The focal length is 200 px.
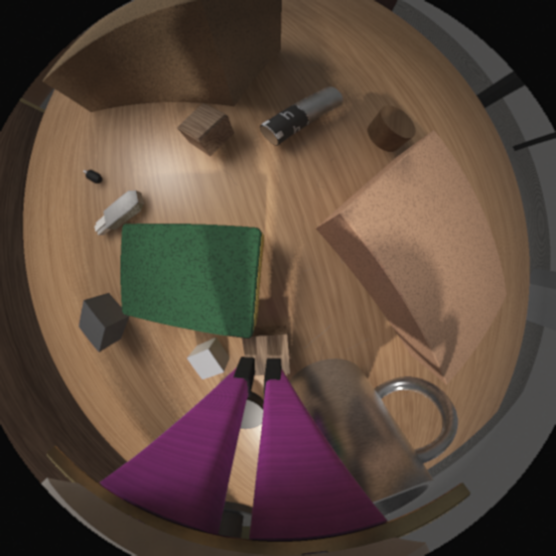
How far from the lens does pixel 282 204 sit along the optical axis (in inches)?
4.60

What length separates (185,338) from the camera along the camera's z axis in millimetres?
128

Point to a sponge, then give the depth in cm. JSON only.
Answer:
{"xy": [193, 276], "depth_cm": 9.4}

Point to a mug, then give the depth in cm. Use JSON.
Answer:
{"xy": [373, 429], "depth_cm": 6.2}

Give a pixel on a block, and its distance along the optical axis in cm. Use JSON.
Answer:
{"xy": [267, 347], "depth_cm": 11.3}

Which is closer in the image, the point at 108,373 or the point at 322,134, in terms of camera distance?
the point at 322,134

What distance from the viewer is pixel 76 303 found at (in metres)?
0.12

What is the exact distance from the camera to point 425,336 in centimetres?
7.6

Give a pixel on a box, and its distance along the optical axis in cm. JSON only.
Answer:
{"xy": [423, 254], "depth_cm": 7.1}

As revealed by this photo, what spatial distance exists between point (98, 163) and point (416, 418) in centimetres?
43.7

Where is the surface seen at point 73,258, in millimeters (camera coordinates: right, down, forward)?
(-208, -20, 119)

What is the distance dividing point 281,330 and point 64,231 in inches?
9.86

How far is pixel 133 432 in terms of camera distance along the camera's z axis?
0.15 metres

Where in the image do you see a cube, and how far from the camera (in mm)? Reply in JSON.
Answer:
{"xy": [102, 321], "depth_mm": 98}

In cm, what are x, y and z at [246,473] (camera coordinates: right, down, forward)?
(-3.9, 24.4, 15.4)

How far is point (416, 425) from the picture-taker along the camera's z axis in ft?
0.48

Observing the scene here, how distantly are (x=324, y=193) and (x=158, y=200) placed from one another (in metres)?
0.12

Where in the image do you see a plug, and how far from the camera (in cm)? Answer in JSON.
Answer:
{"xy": [120, 211], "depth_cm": 10.4}

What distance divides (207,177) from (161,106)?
0.333 ft

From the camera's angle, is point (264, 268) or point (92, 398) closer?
point (264, 268)

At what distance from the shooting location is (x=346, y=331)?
12.8 centimetres

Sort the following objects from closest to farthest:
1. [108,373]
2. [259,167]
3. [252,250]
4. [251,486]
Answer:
[252,250]
[259,167]
[108,373]
[251,486]

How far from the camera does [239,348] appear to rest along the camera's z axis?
0.424 ft
